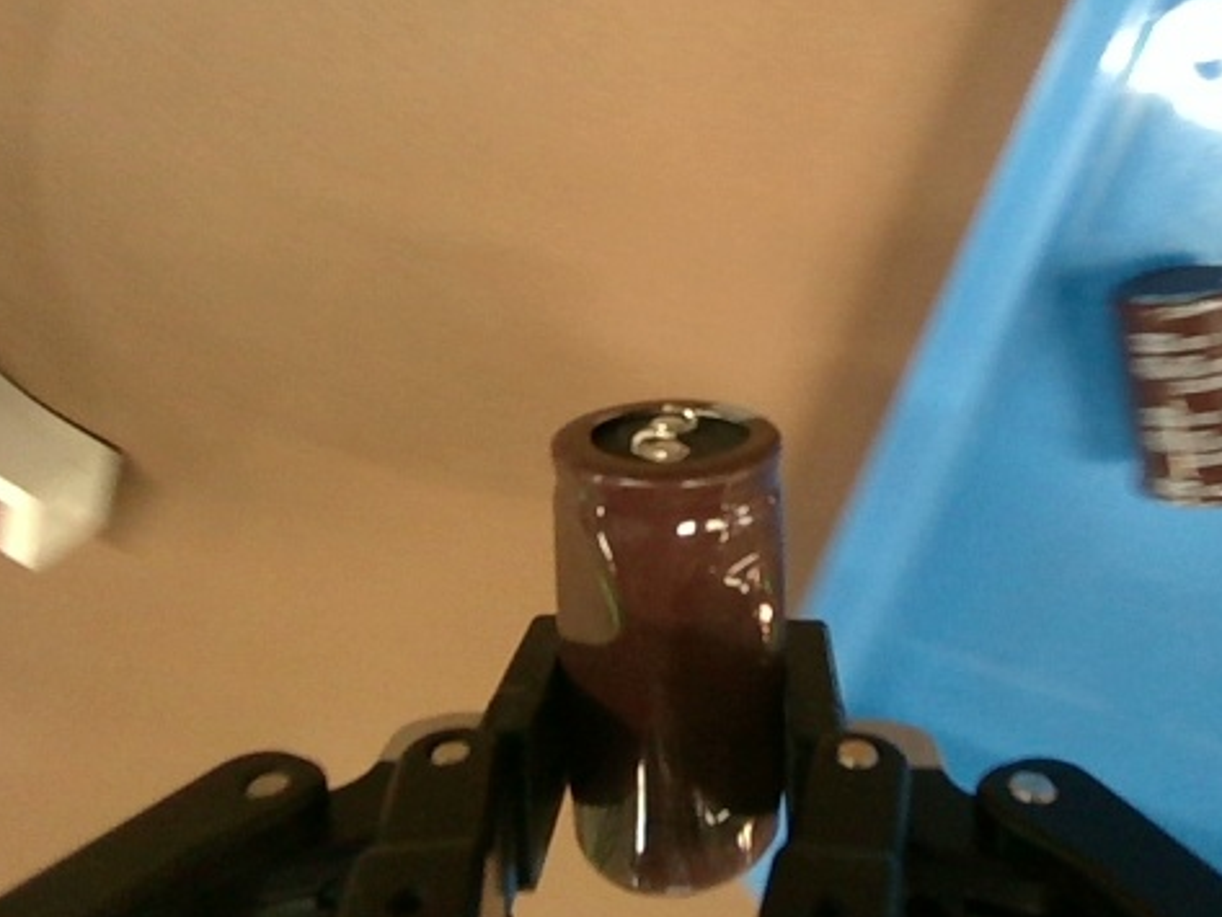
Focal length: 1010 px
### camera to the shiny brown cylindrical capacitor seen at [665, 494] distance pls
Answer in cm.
about 11.8 cm

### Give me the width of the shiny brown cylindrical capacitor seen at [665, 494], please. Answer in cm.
about 2.8 cm

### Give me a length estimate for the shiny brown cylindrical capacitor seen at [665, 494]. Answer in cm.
about 6.4 cm

